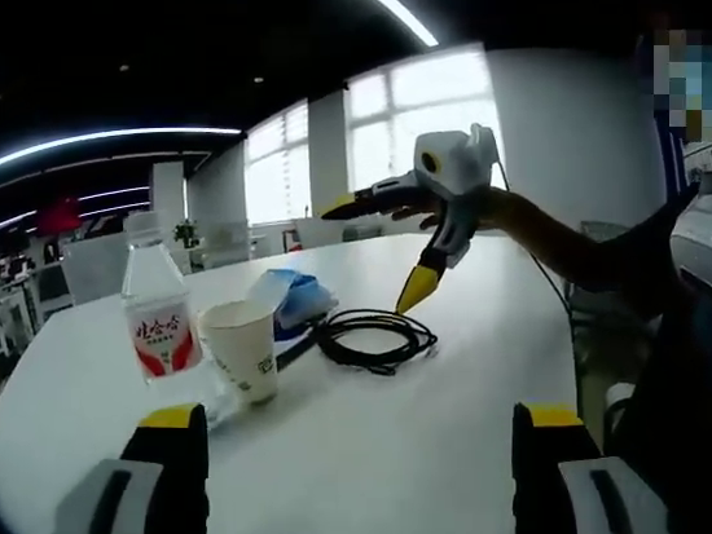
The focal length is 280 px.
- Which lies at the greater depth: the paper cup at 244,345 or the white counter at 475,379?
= white counter
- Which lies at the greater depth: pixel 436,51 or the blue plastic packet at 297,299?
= pixel 436,51
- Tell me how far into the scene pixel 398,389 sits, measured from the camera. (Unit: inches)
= 9.3
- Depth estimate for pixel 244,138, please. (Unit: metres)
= 4.530
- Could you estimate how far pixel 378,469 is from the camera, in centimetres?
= 14.3
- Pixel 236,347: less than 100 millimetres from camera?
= No
